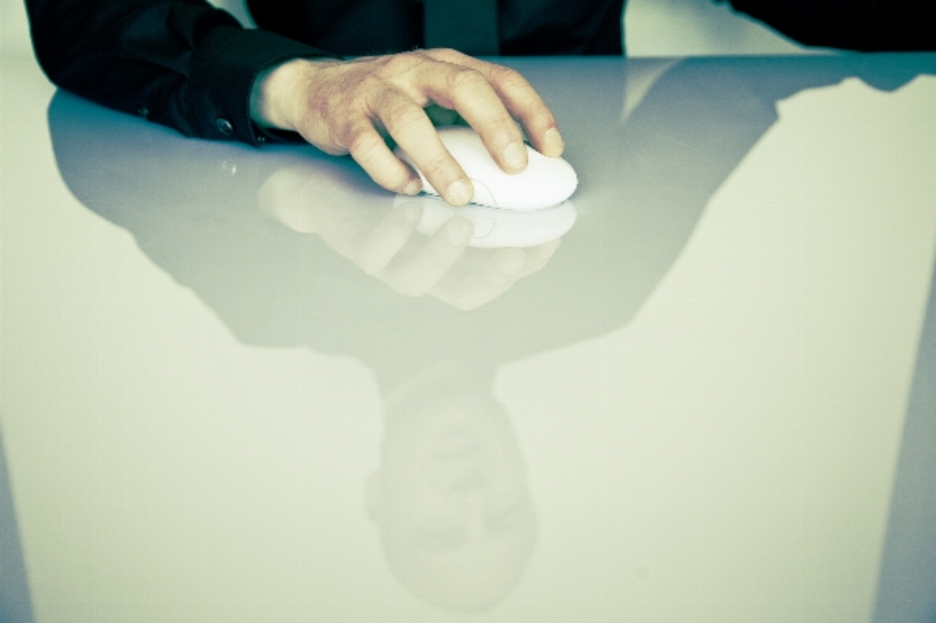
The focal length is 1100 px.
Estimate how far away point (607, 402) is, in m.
0.457
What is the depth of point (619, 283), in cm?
52.9
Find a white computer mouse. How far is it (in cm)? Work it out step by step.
Position in the image: (500, 183)
Opposite edges: (397, 145), (572, 192)
Size in pixels = sqrt((572 - 397)**2 + (192 - 145)**2) = 181 px
Actual size ~ 10.0 cm
Distance from the camera = focal length * actual size / size in pixels = 1100 * 10.0 / 181 = 60.8 cm
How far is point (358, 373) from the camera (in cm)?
47.0
